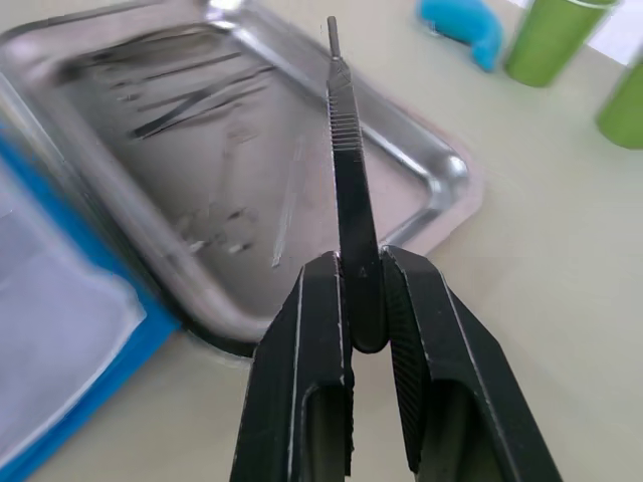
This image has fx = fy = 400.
Okay, the spot at pixel (118, 170) versus the spot at pixel (116, 52): which one's closer to the camera?
the spot at pixel (118, 170)
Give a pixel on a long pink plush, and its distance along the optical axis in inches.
no long pink plush in view
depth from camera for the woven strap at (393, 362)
no woven strap visible
